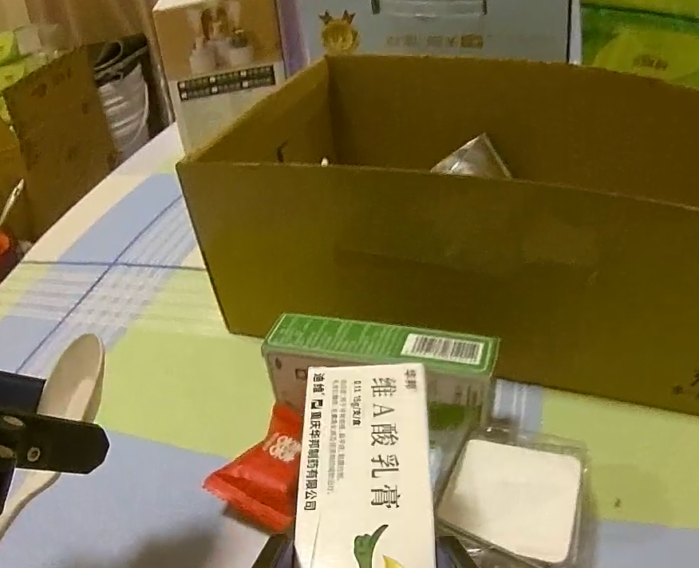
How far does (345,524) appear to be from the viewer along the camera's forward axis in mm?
138

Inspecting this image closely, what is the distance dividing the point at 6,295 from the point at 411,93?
40.0 cm

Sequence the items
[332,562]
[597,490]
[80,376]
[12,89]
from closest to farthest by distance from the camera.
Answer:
[332,562], [80,376], [597,490], [12,89]

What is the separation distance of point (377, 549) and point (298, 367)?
0.555 feet

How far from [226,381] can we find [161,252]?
194 millimetres

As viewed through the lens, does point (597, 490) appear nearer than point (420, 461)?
No

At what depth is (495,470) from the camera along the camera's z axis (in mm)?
239

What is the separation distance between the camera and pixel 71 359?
219 mm

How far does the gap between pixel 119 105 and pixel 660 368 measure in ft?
5.186

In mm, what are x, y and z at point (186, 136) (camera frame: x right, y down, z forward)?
(-190, -179, 675)

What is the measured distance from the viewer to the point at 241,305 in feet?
1.248

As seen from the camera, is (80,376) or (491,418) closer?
(80,376)

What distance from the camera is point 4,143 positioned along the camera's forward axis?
110.9cm

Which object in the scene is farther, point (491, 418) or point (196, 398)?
point (196, 398)

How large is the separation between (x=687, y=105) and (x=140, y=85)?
60.79 inches

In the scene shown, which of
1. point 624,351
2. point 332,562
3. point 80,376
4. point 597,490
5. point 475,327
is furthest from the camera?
point 475,327

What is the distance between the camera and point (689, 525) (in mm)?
238

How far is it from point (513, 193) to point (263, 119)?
20.5 centimetres

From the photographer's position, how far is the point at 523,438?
0.297 m

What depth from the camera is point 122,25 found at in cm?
169.5

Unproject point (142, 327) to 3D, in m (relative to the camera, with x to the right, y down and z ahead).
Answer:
(-0.152, 0.028, 0.421)

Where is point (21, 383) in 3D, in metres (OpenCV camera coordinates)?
(-0.130, 0.034, 0.208)

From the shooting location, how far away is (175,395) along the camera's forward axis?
357mm
